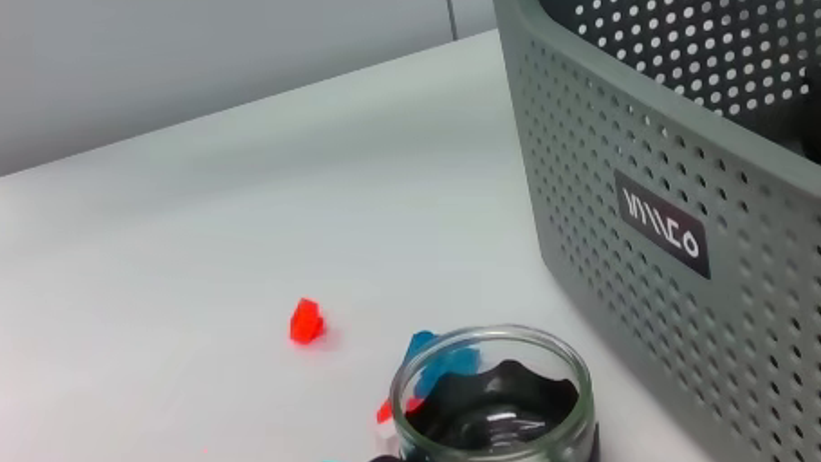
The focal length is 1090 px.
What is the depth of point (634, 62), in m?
0.568
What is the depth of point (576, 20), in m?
0.549
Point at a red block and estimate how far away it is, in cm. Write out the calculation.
Position in the image: (309, 325)
Edge pixels: (306, 298), (306, 343)
Span in the image = 343 − 298 = 45 px
True span ≈ 2.2 cm
Depth = focal length × true span ÷ span in the image = 1090 × 2.2 ÷ 45 = 53.3 cm
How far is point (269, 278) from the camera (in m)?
0.600
